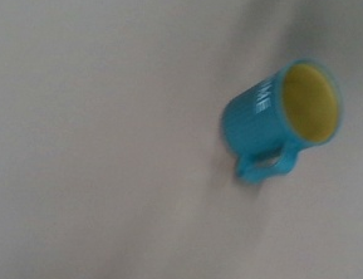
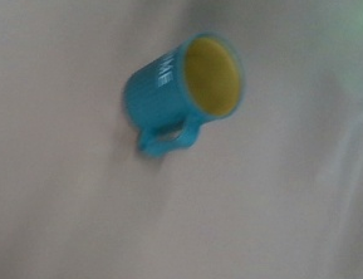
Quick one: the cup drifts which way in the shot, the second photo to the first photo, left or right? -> right
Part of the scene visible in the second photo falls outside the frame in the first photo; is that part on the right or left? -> right
